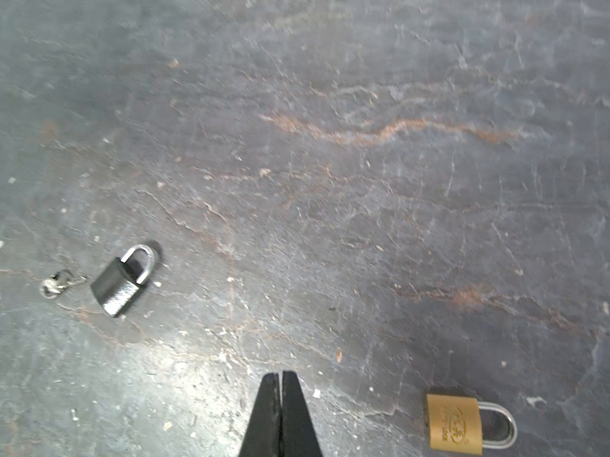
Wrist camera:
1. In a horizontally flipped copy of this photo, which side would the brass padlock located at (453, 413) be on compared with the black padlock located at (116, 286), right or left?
left
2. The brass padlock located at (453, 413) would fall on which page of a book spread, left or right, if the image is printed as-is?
right
